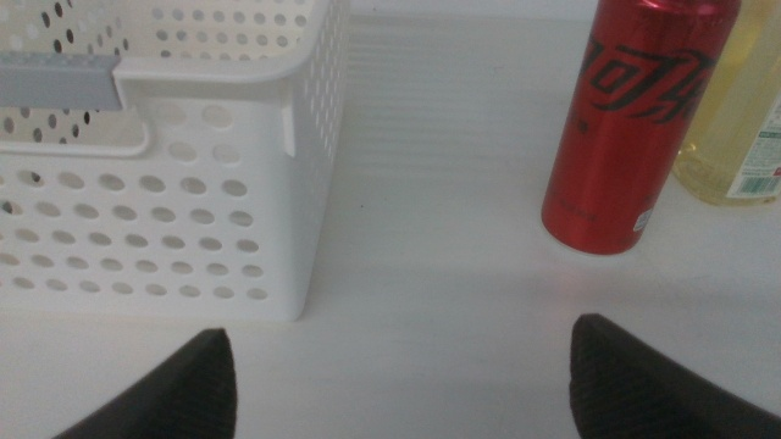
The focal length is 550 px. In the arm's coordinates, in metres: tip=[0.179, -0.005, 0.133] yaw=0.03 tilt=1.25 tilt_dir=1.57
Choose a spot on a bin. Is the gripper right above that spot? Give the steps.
Bin: at (183, 183)
Going straight down, the gripper lands: below the image
Gap right in the image: about -0.078 m
Gap up in the image: about 0.097 m
Image right, in the arm's axes = (cos(yaw), sin(yaw)) = (cos(0.03), sin(0.03)) = (1.000, 0.030)
Image up, in the arm's axes = (-sin(yaw), cos(yaw)) = (-0.030, 1.000)
Move = gap right * image right + gap up * image up = -0.078 * (1.000, 0.030) + 0.097 * (-0.030, 1.000) = (-0.081, 0.095) m
Target = tip + move = (0.179, -0.005) + (-0.081, 0.095) = (0.098, 0.090) m
Length of the move = sqrt((-0.081)^2 + 0.095^2) = 0.125 m
Lined up (within 0.02 m)? 0.125 >= 0.02, so no
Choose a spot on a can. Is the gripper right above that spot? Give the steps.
Can: at (632, 116)
Going straight down, the gripper lands: below the image
Gap right in the image: about 0.106 m
Gap up in the image: about 0.145 m
Image right, in the arm's axes = (cos(yaw), sin(yaw)) = (cos(0.03), sin(0.03)) = (1.000, 0.030)
Image up, in the arm's axes = (-sin(yaw), cos(yaw)) = (-0.030, 1.000)
Move = gap right * image right + gap up * image up = 0.106 * (1.000, 0.030) + 0.145 * (-0.030, 1.000) = (0.102, 0.148) m
Target = tip + move = (0.179, -0.005) + (0.102, 0.148) = (0.281, 0.143) m
Length of the move = sqrt(0.102^2 + 0.148^2) = 0.180 m
Lined up (within 0.02 m)? 0.180 >= 0.02, so no
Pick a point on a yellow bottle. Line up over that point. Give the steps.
Yellow bottle: at (738, 128)
Going straight down, the gripper lands: below the image
Gap right in the image: about 0.203 m
Gap up in the image: about 0.206 m
Image right, in the arm's axes = (cos(yaw), sin(yaw)) = (cos(0.03), sin(0.03)) = (1.000, 0.030)
Image up, in the arm's axes = (-sin(yaw), cos(yaw)) = (-0.030, 1.000)
Move = gap right * image right + gap up * image up = 0.203 * (1.000, 0.030) + 0.206 * (-0.030, 1.000) = (0.197, 0.212) m
Target = tip + move = (0.179, -0.005) + (0.197, 0.212) = (0.376, 0.207) m
Length of the move = sqrt(0.197^2 + 0.212^2) = 0.289 m
Lined up to begin with (within 0.02 m)? 0.289 >= 0.02, so no
